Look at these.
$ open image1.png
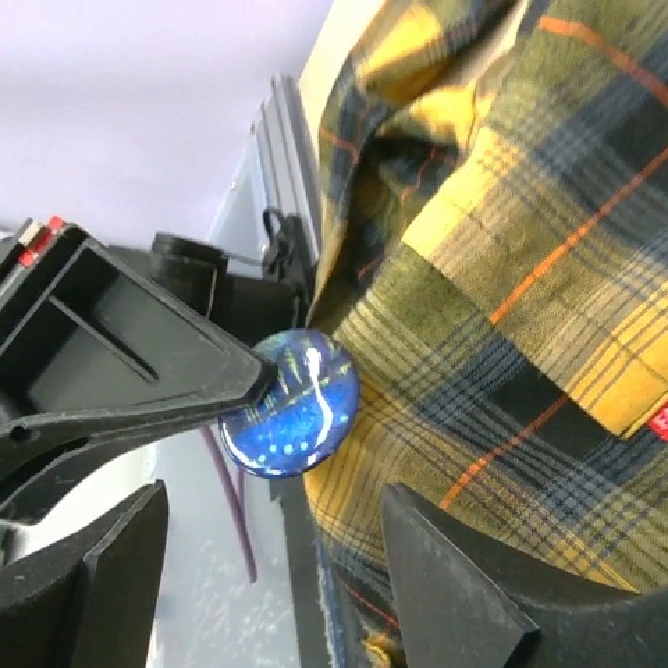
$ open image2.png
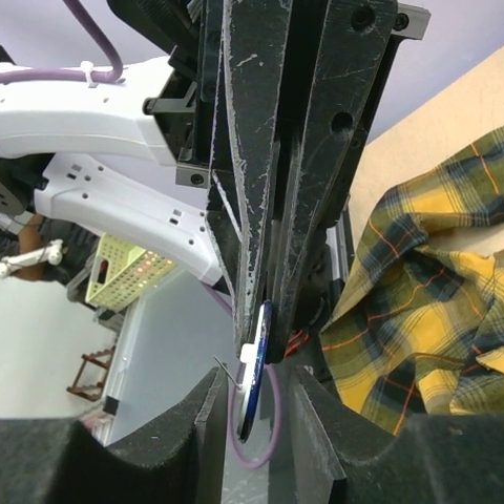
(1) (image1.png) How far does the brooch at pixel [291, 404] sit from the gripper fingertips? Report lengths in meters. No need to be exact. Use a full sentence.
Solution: The separation between the fingertips and the brooch at pixel [291, 404] measures 0.03 metres.
